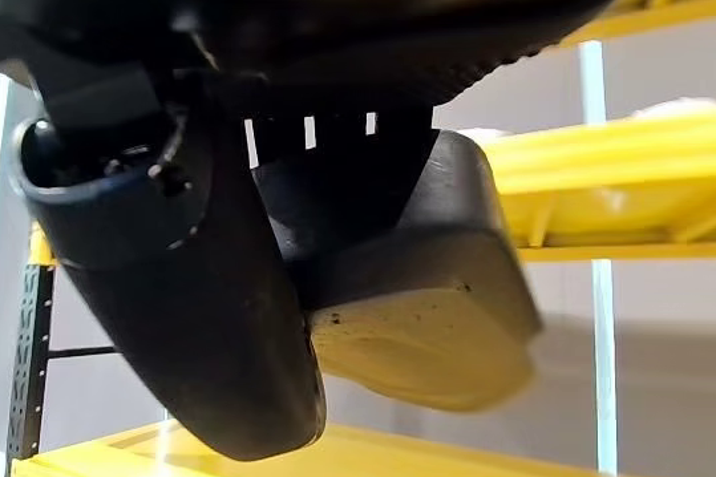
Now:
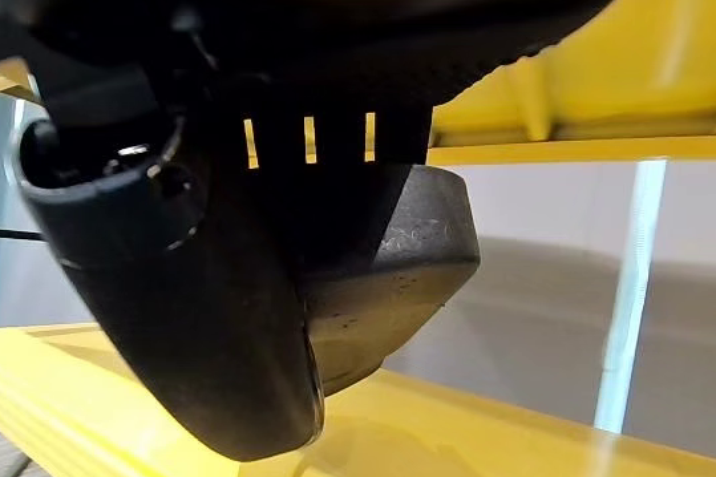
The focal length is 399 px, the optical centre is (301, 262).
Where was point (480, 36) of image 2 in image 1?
on the gripper
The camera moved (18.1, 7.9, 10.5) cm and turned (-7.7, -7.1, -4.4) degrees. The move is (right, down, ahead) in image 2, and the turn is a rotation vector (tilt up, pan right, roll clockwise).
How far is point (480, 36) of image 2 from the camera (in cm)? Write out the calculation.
Match in image 1: it moves with the camera, so can't triangulate
Depth ≈ 5.2 cm
